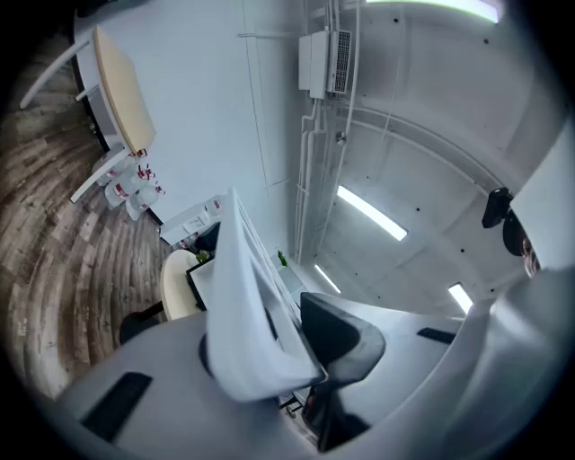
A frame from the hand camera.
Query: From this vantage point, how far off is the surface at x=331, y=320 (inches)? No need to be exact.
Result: 3 in.
